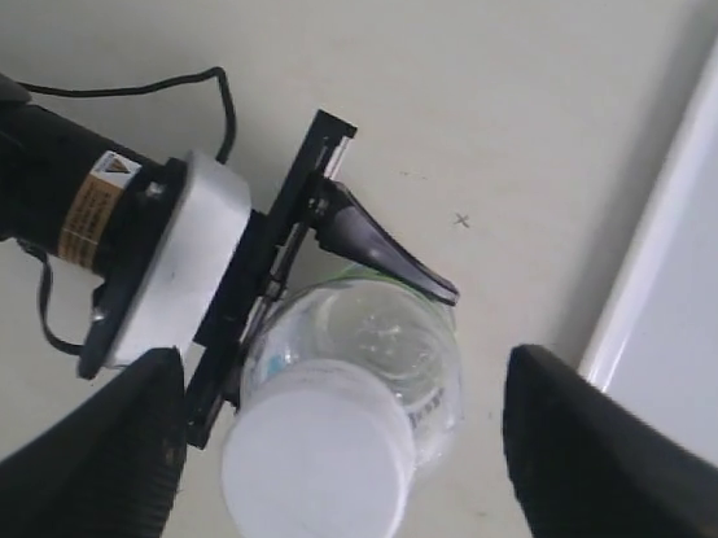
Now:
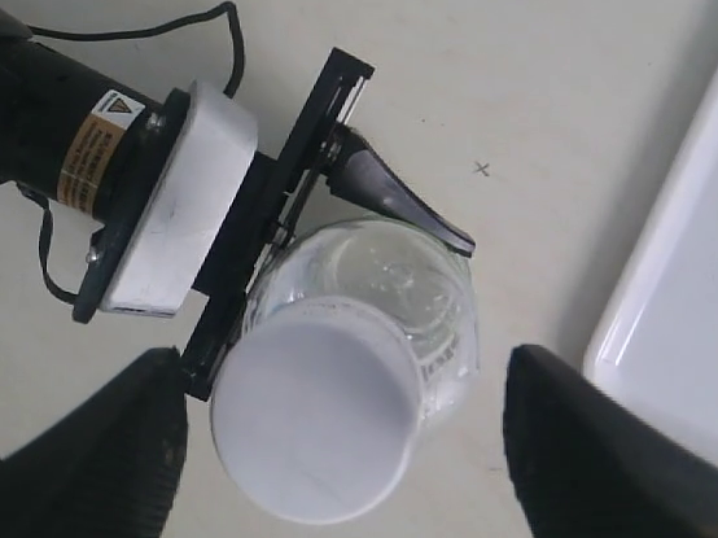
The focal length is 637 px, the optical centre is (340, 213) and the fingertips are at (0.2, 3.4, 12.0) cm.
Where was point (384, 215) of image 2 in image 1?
[370, 268]
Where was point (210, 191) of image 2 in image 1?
[208, 253]
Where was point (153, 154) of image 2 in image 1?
[153, 220]
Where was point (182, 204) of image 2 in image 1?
[182, 265]
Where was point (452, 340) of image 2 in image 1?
[438, 390]
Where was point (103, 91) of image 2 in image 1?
[100, 152]
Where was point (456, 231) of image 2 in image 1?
[440, 280]
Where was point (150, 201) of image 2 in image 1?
[152, 264]
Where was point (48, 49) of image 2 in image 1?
[46, 111]
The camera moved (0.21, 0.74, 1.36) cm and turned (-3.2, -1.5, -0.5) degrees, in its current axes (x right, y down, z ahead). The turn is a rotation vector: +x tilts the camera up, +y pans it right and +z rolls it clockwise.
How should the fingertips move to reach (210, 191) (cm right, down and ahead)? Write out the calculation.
Same point in image 1: (208, 253)
Lens distortion: small
With the camera's turn undone = (208, 253) rotated by (3.2, 1.5, 0.5) degrees = (225, 216)
Shift in y = 216 - 191 = 25 px
Pixels from centre = 216 - 213 = 3 px
Depth = (focal length * move down - pixels from centre * move ahead) / shift = (637 * 0.74 - 3 * 1.36) / 25 = (471.38 - 4.08) / 25 = 467.3 / 25 = 18.7 cm
Right of the camera = (x - centre x) * depth / focal length = (210 - 340) * 18.7 / 637 = -3.8 cm
Down from the camera = (y - centre y) * depth / focal length = (191 - 213) * 18.7 / 637 = -0.6 cm
Offset = (right, down, depth) - fingertips = (-3.8, -0.6, 18.7) - (0.2, 3.4, 12.0) = (-4.0, -4.0, 6.7) cm
If I closed now, would that point be between the fingertips? no
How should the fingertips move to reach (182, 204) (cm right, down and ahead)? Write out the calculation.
Same point in image 1: (182, 265)
Lens distortion: small
With the camera's turn undone = (182, 265) rotated by (3.2, 1.5, 0.5) degrees = (200, 228)
Shift in y = 228 - 204 = 24 px
Pixels from centre = 228 - 213 = 15 px
Depth = (focal length * move down - pixels from centre * move ahead) / shift = (637 * 0.74 - 15 * 1.36) / 24 = (471.38 - 20.4) / 24 = 450.98 / 24 = 18.8 cm
Right of the camera = (x - centre x) * depth / focal length = (182 - 340) * 18.8 / 637 = -4.7 cm
Down from the camera = (y - centre y) * depth / focal length = (204 - 213) * 18.8 / 637 = -0.3 cm
Offset = (right, down, depth) - fingertips = (-4.7, -0.3, 18.8) - (0.2, 3.4, 12.0) = (-4.9, -3.7, 6.8) cm
If I closed now, would that point be between the fingertips? no
